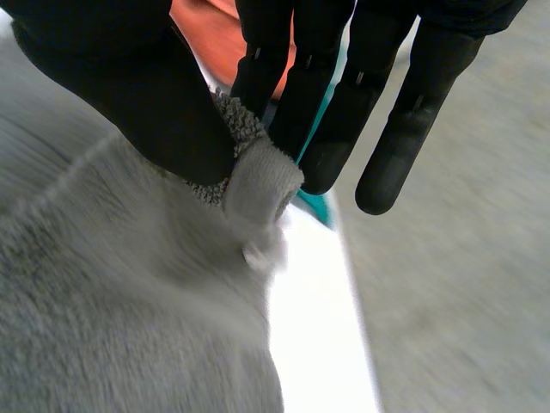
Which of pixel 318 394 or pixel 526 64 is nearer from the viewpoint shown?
pixel 318 394

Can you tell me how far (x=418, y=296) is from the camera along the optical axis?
1.942 feet

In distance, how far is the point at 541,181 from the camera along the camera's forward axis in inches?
22.27

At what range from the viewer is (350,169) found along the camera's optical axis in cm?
77.6

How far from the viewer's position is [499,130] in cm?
63.6

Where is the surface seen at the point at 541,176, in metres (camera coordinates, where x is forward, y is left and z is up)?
(0.569, -0.458, 0.046)

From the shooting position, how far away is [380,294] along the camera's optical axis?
0.627m

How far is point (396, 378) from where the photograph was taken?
21.95 inches

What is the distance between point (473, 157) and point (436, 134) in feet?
0.298

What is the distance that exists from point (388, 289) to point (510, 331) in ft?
0.620

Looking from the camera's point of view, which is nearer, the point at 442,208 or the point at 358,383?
the point at 358,383

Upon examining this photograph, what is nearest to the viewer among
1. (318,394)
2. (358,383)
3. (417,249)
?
(318,394)

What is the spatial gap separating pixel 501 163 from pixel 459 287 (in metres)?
0.243

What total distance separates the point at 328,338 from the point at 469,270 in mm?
295

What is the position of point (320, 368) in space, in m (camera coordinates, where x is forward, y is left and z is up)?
(0.389, -0.056, -0.190)

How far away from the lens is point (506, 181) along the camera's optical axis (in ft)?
1.947

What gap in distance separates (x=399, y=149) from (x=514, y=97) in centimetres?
69.5

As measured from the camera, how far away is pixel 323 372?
15.46 inches

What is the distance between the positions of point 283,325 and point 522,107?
624 millimetres

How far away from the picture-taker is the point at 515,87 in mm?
656

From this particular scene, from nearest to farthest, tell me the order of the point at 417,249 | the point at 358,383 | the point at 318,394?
the point at 318,394, the point at 358,383, the point at 417,249

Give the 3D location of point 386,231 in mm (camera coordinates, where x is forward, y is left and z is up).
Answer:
(670, -226, -56)

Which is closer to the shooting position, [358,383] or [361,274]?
[358,383]
